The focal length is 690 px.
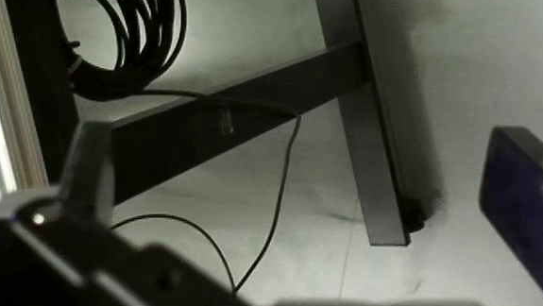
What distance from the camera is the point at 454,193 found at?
1191 mm

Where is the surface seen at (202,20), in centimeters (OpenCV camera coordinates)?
(-13.5, -26.0, 133.9)

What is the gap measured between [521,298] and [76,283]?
119.1 cm

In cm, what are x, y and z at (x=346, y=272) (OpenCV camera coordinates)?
(13.2, 21.8, 134.2)

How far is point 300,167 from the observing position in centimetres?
131.6

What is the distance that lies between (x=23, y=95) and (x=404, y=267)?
98.6cm

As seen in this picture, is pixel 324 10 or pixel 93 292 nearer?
pixel 93 292

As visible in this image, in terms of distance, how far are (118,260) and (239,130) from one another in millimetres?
691

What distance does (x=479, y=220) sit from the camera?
1.19 m

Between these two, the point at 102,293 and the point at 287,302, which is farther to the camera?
the point at 287,302

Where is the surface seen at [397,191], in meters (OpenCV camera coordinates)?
(0.200, 0.060, 1.182)

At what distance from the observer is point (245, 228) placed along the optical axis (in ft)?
4.66

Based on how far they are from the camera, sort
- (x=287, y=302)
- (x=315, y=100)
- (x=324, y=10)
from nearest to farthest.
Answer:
(x=315, y=100), (x=324, y=10), (x=287, y=302)

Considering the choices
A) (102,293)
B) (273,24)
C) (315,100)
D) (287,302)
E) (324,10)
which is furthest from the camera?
(287,302)

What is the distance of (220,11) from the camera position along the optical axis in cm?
131.5

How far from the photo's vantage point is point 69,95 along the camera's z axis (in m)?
0.43

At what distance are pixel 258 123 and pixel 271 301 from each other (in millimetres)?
709

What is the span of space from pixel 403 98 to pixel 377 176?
0.445ft

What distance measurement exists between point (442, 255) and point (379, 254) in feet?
0.36

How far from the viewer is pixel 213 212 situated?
1.45 metres

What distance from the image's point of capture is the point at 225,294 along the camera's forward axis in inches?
3.62

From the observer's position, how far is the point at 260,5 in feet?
4.16

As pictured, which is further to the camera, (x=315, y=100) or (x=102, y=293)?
(x=315, y=100)
